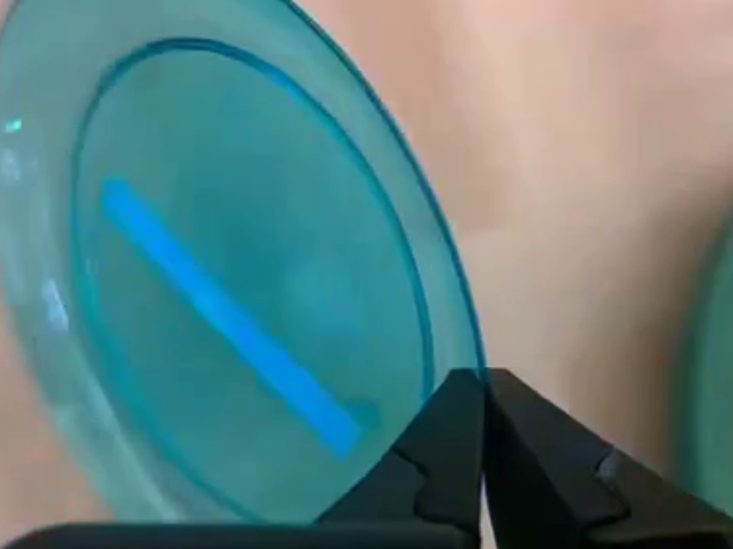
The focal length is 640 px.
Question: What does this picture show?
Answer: It shows a close-up of a see-through teal dish with a bright blue strip on it, next to a black gripper over a light tan surface.

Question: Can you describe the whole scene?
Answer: A translucent teal round dish, seen at an angle, fills much of the left side, with a straight bright blue strip showing on it. Black gripper fingers reach in from the bottom, and part of another greenish object is visible at the right edge. The background is a blurry light tan or pinkish surface.

Question: Check whether the distance from the camera to the spot at pixel (2, 272) exceeds 10in.
Answer: No.

Question: Report the depth value at the point at pixel (210, 241).
Answer: ~7.8in.

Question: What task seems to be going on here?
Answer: Handling a teal dish with a gripper

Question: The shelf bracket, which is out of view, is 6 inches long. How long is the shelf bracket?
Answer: 6 inches

